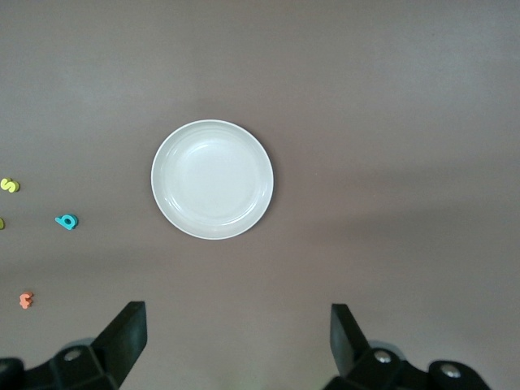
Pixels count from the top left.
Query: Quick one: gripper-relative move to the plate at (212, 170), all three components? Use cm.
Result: Roughly 6.9 cm left, 6.1 cm up and 37.5 cm forward.
